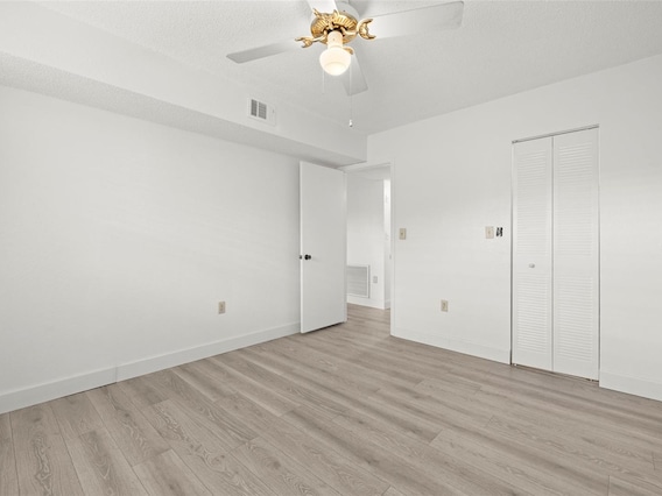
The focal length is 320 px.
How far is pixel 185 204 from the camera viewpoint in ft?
9.54

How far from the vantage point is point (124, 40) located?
2.12 m

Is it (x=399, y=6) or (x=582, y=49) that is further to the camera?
(x=582, y=49)

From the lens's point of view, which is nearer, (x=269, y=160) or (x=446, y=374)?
(x=446, y=374)

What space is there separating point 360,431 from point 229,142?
2801 millimetres

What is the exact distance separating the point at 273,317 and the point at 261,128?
2.03 meters

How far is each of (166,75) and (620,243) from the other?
11.8 feet

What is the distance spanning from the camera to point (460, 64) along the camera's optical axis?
7.89ft

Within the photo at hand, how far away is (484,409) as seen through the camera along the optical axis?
211 cm

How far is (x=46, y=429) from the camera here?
1890 millimetres

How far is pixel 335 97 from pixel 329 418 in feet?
8.64

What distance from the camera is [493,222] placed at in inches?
119

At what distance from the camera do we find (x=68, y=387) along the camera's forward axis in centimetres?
230

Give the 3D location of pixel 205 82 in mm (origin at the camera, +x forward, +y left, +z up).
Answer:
(2512, 988, 1310)

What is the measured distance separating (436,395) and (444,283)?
1.34 metres

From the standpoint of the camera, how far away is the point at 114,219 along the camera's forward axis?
8.25ft

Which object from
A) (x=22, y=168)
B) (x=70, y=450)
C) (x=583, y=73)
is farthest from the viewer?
(x=583, y=73)

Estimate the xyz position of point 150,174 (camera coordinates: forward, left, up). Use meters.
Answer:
(2.70, 1.52, 0.63)

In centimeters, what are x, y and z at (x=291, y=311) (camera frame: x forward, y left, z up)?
(385, 47, -77)

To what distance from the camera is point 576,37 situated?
2.08 meters

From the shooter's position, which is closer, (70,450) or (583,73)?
(70,450)

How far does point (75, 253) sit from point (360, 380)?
237 centimetres

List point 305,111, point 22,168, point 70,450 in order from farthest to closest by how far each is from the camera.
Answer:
1. point 305,111
2. point 22,168
3. point 70,450
